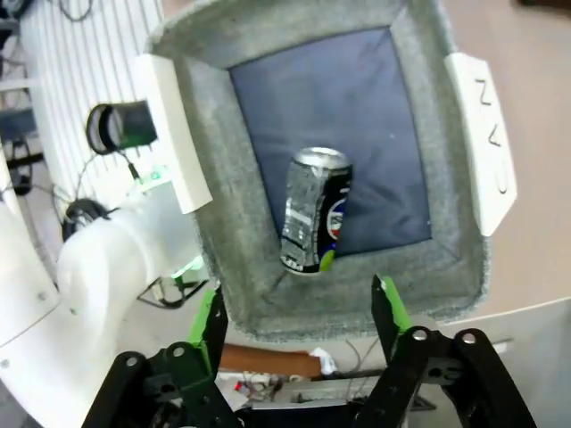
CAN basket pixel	x=446, y=277
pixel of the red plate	no red plate in view
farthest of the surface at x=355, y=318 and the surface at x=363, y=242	the surface at x=363, y=242
